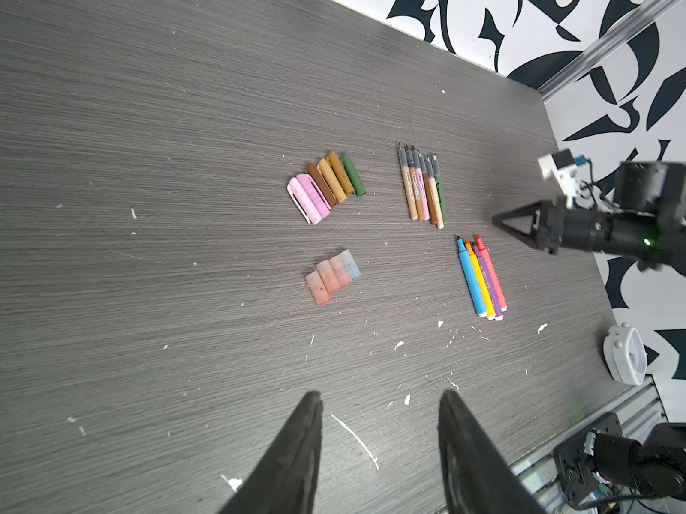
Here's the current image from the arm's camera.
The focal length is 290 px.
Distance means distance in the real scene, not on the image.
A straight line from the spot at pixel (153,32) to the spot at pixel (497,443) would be 64.8 cm long.
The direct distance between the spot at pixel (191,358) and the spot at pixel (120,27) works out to 33.8 cm.
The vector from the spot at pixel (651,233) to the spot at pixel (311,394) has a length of 47.1 cm.
